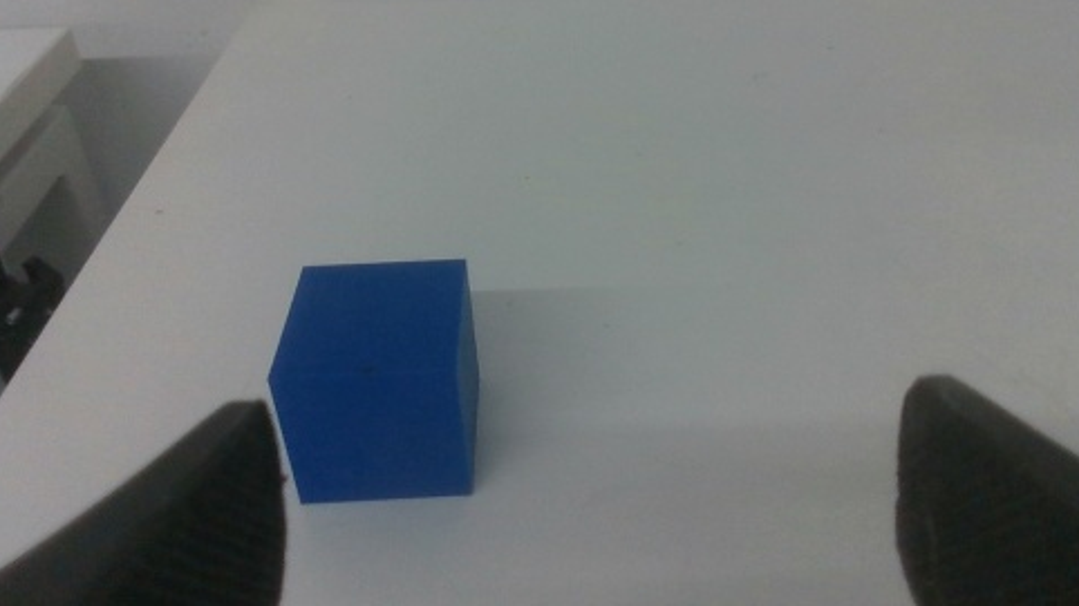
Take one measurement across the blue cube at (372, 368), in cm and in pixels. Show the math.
True size ≈ 6.8 cm
Edges: (368, 265), (379, 500)
Size in pixels = √((379 - 368)² + (500 - 265)²) = 235 px
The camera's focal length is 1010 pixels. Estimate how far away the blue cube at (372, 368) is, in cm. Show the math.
Depth = focal length × true size / size in pixels = 1010 × 6.8 / 235 = 29.2 cm
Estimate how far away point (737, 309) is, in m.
0.362
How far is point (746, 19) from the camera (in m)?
0.573
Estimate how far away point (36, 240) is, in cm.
58.9
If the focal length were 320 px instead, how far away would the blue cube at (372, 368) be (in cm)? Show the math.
Depth = focal length × true size / size in pixels = 320 × 6.8 / 235 = 9.3 cm
